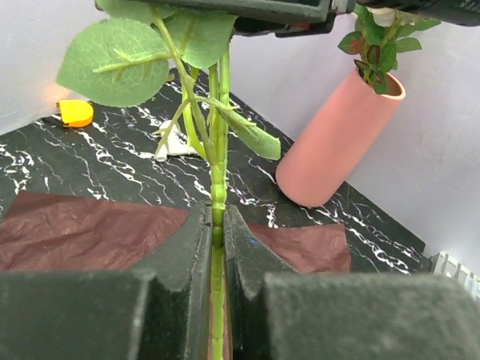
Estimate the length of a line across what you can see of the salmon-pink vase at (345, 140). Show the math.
True size ≈ 10.6 cm
Edges: (314, 117), (364, 154)
Size in pixels = √((364 − 314)² + (154 − 117)²) = 62 px
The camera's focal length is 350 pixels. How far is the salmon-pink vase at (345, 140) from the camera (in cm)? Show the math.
Distance from the camera = focal length × true size ÷ size in pixels = 350 × 10.6 ÷ 62 = 59.8 cm
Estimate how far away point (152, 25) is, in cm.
11.6
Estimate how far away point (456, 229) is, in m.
0.698
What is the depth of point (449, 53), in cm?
55.7
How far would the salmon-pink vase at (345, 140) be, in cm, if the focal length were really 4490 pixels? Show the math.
Distance from the camera = focal length × true size ÷ size in pixels = 4490 × 10.6 ÷ 62 = 767.6 cm
